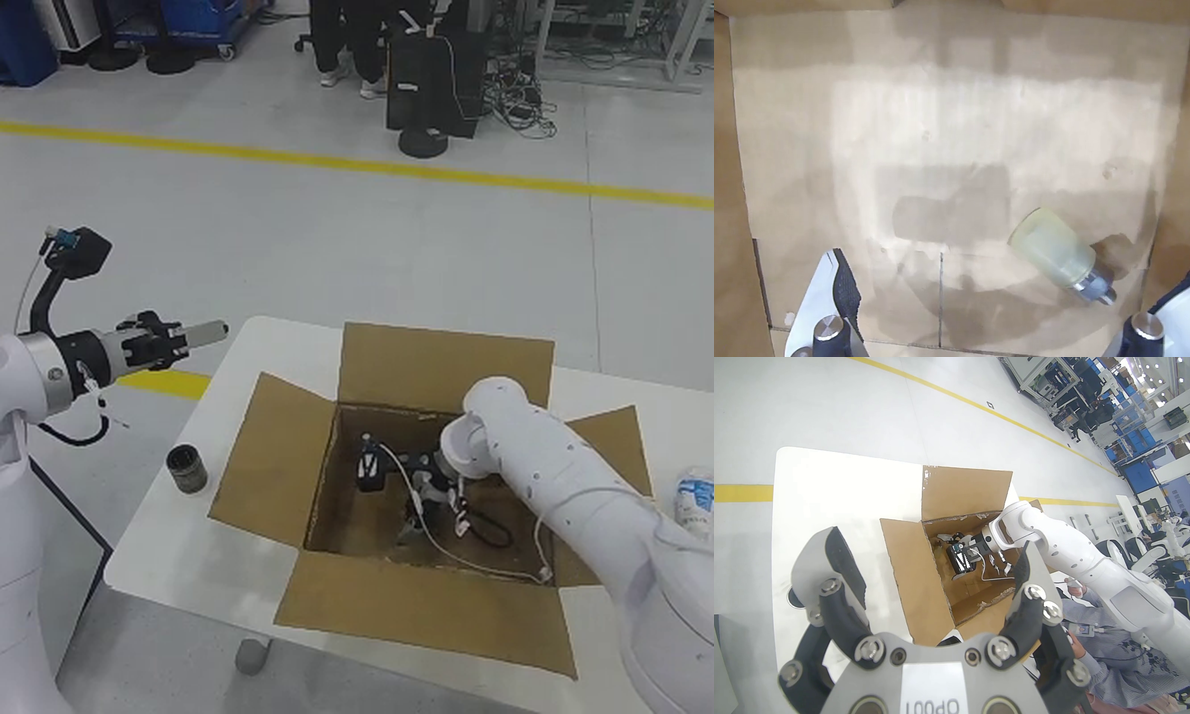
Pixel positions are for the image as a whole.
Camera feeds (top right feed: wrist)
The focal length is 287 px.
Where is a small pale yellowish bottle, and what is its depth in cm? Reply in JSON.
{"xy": [1058, 252], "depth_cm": 14.3}
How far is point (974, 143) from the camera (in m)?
0.139
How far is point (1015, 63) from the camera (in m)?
0.127
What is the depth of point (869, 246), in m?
0.160
